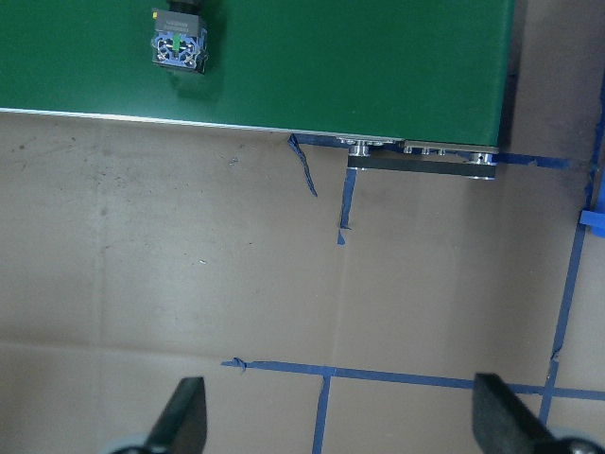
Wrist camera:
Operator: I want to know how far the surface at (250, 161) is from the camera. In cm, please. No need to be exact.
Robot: 44 cm
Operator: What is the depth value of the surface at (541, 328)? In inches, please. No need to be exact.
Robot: 18 in
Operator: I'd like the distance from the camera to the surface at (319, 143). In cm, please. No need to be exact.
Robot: 43 cm
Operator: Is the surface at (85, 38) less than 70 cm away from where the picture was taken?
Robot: Yes
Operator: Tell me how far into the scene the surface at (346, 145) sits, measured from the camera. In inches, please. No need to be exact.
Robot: 17 in
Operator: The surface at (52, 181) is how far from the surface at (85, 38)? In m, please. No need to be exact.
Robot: 0.16 m
